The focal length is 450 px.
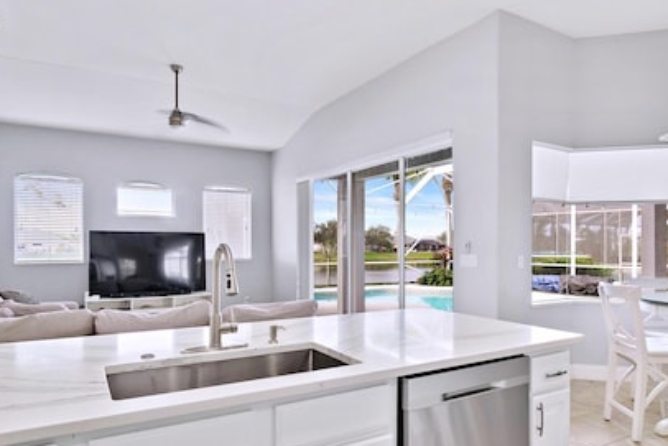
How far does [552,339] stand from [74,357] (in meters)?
1.74

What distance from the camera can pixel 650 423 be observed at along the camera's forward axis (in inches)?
116

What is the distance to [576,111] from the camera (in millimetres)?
4128

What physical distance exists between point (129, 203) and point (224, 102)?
227 cm

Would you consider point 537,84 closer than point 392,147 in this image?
Yes

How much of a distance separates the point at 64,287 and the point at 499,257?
5.66 meters

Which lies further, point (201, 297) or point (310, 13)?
point (201, 297)

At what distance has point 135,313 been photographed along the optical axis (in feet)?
8.42

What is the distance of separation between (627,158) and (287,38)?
3278mm

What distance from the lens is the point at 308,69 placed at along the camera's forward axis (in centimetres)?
484

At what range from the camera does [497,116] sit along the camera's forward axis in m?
3.55

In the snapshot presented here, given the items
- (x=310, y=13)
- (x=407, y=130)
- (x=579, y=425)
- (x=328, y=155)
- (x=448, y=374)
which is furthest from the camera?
(x=328, y=155)

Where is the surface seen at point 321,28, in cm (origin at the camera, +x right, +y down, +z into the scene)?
(-10, -164, 396)

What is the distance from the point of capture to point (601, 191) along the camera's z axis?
4109mm

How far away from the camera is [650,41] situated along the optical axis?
4.05 meters

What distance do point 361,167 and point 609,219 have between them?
103 inches

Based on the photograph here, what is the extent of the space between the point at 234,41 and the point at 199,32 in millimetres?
313

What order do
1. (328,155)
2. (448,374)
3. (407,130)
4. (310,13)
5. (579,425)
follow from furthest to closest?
(328,155), (407,130), (310,13), (579,425), (448,374)

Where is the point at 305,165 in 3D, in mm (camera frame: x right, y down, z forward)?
(-398, -806, 6509)

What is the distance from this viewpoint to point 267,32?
399cm

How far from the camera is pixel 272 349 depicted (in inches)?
66.5

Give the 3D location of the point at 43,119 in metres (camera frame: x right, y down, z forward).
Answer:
(-3.67, -1.29, 5.93)

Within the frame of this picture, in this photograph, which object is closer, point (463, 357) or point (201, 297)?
point (463, 357)
